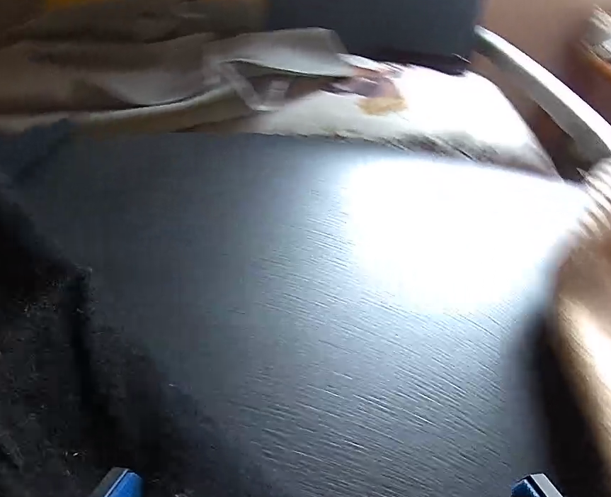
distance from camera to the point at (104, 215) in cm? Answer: 18.6
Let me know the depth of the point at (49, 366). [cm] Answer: 12.3
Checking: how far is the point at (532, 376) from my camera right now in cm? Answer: 14.1
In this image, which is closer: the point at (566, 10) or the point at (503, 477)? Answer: point at (503, 477)
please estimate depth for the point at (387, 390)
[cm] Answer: 13.1
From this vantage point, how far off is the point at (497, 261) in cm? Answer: 18.7
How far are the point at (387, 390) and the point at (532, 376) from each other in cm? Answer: 5.8
